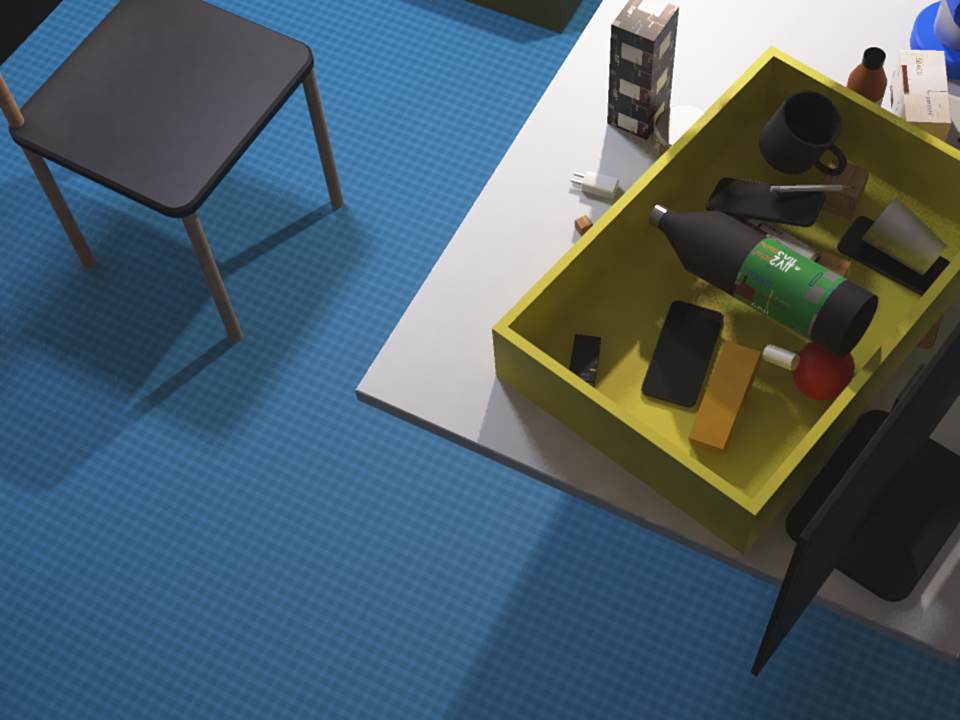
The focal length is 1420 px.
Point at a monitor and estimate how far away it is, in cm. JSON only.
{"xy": [899, 518], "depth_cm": 173.5}
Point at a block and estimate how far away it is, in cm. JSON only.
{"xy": [725, 398], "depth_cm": 178.7}
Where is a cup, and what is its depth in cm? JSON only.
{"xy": [905, 237], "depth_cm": 186.9}
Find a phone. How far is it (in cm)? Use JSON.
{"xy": [765, 202], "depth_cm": 191.1}
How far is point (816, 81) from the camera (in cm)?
195.1
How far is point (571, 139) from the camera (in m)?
2.07
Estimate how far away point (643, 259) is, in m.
1.96
